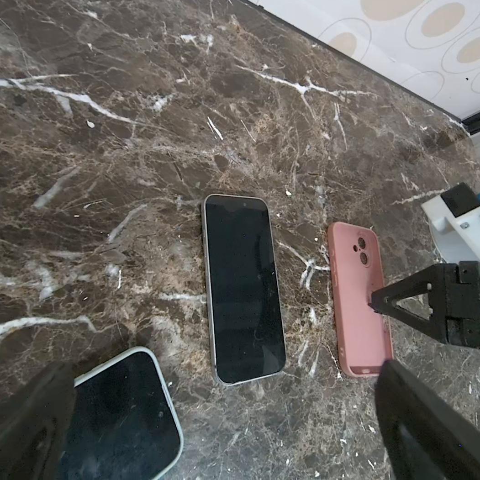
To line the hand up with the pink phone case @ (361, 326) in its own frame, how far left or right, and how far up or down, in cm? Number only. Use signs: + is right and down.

(15.2, 16.7)

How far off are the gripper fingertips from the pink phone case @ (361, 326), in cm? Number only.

28.7

